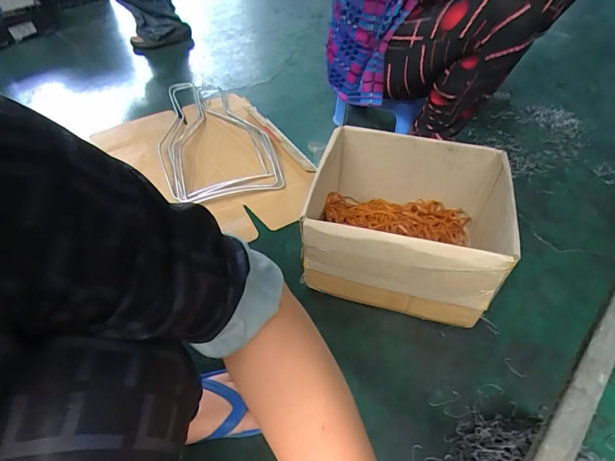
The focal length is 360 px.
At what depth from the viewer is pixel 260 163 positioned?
92.4 cm

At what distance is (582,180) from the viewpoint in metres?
0.922

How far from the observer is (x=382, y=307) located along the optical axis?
0.651 meters

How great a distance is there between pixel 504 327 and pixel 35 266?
689mm

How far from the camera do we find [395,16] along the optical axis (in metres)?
0.728

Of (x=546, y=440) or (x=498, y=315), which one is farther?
(x=498, y=315)

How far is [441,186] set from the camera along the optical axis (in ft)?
2.443

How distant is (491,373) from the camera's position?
0.581 meters

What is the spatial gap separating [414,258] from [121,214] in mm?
425

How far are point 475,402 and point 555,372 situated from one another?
0.471 ft

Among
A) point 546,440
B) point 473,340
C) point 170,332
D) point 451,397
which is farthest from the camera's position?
point 473,340

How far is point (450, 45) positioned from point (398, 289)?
0.448m

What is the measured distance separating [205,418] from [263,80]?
105.2 centimetres

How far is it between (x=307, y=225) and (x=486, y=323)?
37.4 centimetres

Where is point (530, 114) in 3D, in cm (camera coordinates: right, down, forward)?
(69.1, -35.8, 110.7)

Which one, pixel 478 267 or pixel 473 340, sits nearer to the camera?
pixel 478 267

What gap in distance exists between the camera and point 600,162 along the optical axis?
962mm

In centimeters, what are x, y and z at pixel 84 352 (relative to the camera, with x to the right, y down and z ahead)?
(-11.8, 6.5, 19.0)

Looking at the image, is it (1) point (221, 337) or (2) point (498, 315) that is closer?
(1) point (221, 337)

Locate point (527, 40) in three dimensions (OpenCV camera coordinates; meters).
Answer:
(0.379, -0.327, 0.616)

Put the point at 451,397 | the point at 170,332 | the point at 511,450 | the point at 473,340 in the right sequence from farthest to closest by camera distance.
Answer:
1. the point at 473,340
2. the point at 451,397
3. the point at 511,450
4. the point at 170,332

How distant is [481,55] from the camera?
0.626 m

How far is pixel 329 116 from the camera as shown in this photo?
1.062 metres
